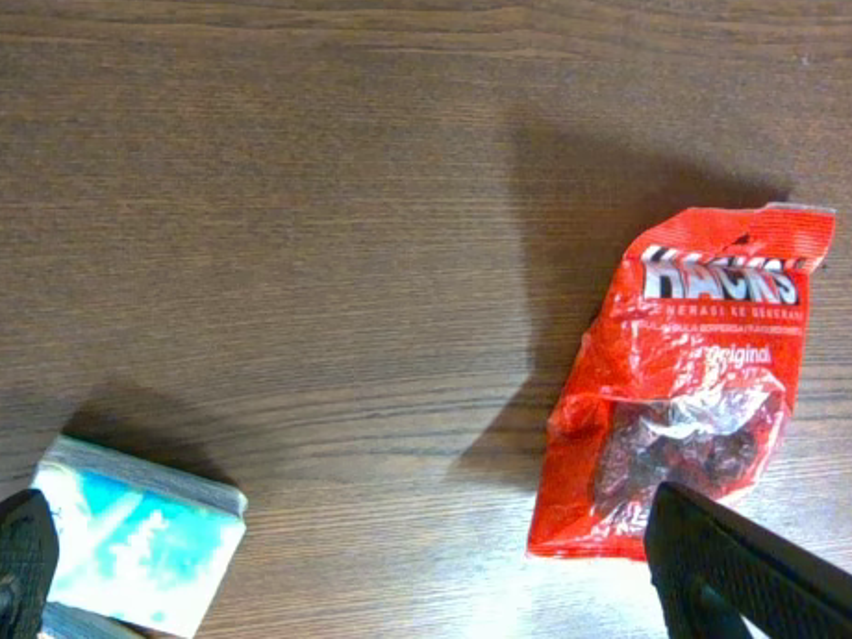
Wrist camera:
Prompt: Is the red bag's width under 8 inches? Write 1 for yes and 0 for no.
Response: 1

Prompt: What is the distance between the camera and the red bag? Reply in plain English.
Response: The distance between the lens and the red bag is 9.2 inches.

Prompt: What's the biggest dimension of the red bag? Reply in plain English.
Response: Based on the photo, the length of the red bag is estimated at 5.5 inches.

